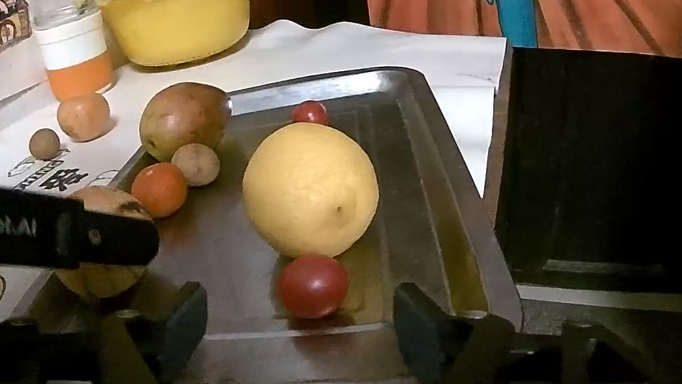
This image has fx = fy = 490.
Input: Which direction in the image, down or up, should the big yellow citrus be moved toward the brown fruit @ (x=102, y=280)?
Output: Down.
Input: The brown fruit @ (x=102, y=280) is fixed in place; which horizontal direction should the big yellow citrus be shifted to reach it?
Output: Left.
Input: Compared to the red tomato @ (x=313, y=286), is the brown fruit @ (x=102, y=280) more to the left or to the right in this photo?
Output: Left.
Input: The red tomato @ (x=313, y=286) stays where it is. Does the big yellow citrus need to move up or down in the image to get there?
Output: Down.
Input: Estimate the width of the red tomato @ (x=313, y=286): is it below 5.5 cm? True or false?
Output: True.
